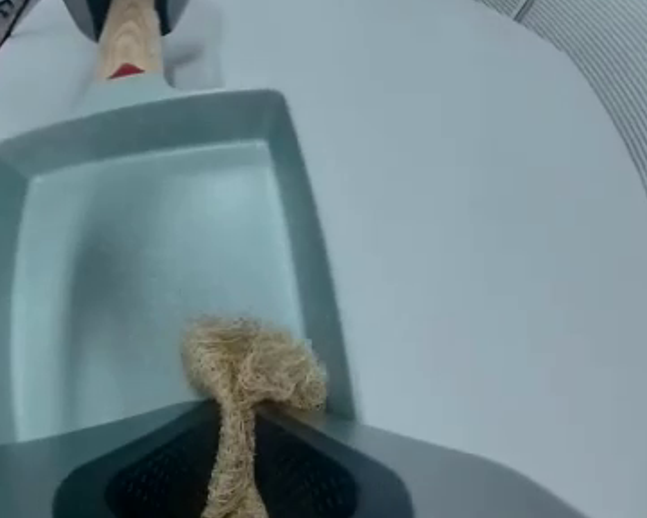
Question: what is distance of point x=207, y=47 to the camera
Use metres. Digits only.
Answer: 0.165

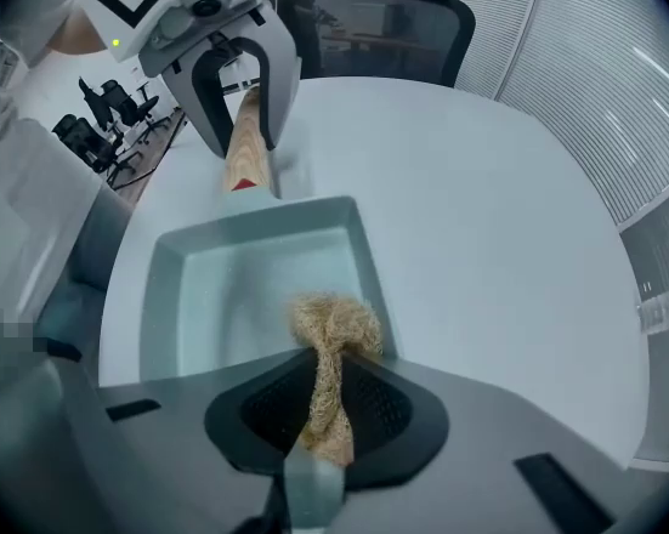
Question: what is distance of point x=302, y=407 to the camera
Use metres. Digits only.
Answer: 0.085

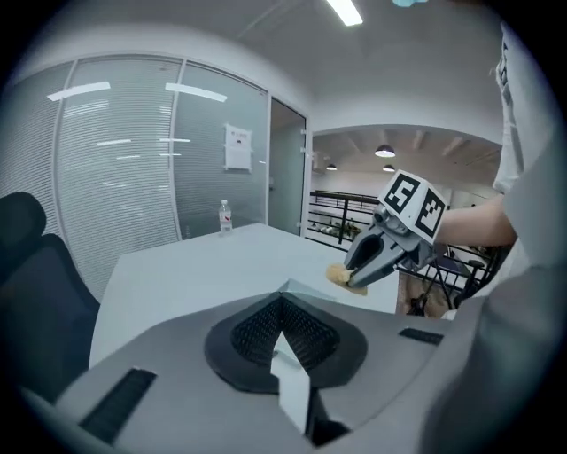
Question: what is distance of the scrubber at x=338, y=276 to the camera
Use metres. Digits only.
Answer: 0.191

